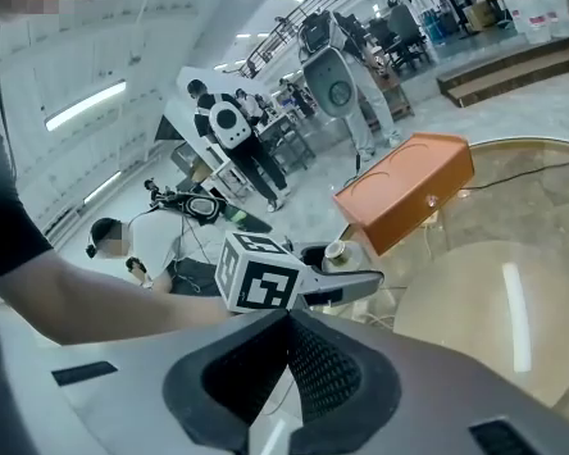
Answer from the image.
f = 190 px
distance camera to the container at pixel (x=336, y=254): 26.0 cm.
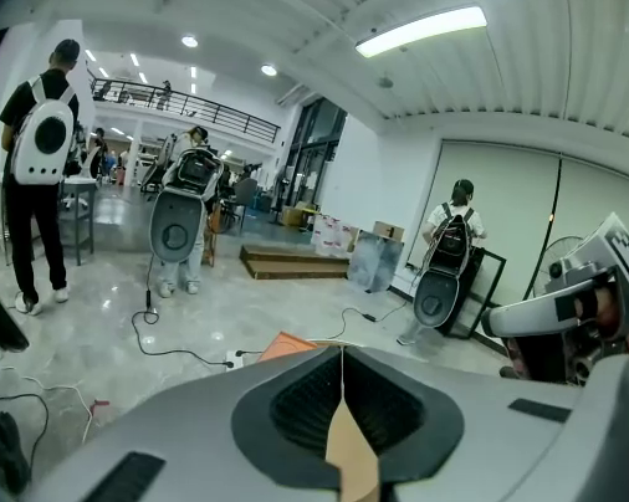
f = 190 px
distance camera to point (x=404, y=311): 217.6 cm.
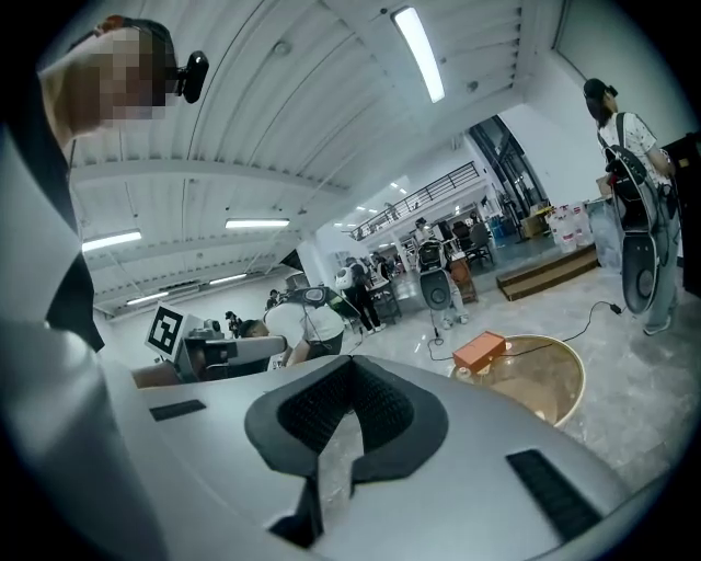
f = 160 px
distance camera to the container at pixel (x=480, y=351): 64.4 cm.
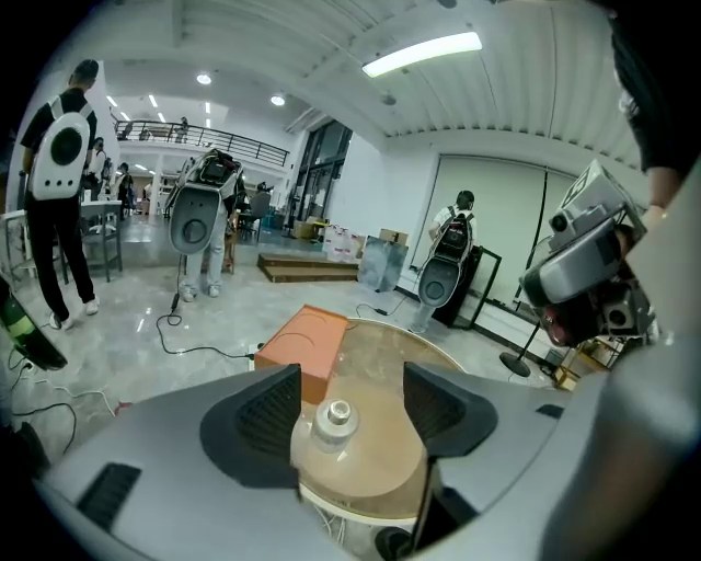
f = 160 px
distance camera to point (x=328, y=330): 41.5 cm.
